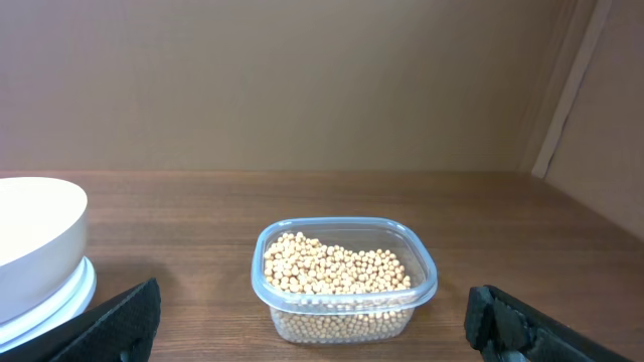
How far apart, point to point, are pixel (197, 307) and pixel (265, 79)? I need it in mm. Answer: 382
Pixel (570, 294) or pixel (265, 79), which one's closer? Answer: pixel (570, 294)
dist pixel (587, 181) to pixel (381, 28)? I need it in mm. Answer: 453
Tell me the distance from the viewpoint to pixel (197, 307). I need it in mm. Answer: 326
How far off is pixel (114, 35) from whoever took this picture? I need it in mm. Answer: 507
What's the range from the camera to pixel (490, 151)? I need it in mm. Answer: 666
